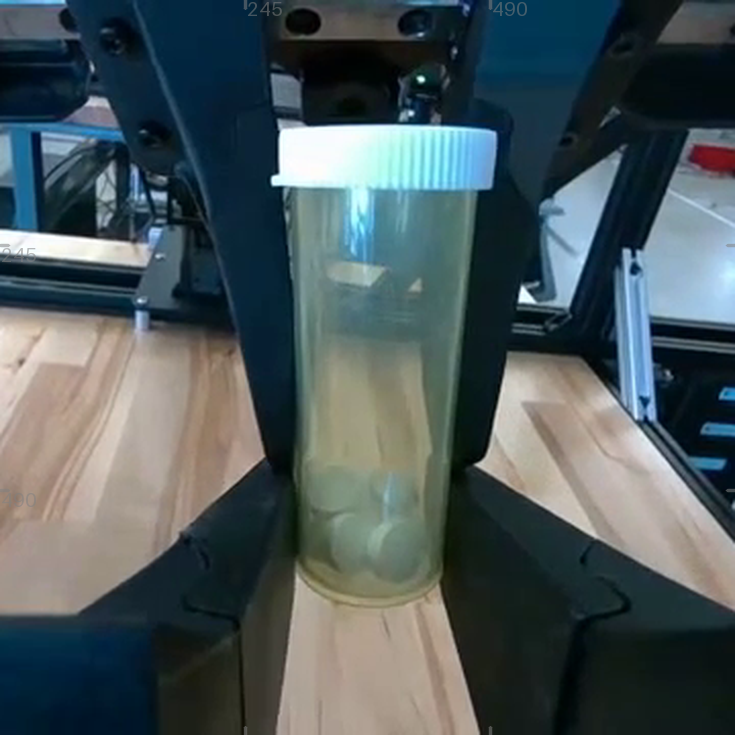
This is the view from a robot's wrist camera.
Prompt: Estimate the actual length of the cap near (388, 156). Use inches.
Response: 1.0in.

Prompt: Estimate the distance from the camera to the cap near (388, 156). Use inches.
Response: 3.0in.

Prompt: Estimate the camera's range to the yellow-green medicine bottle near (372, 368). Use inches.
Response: 3.3in.

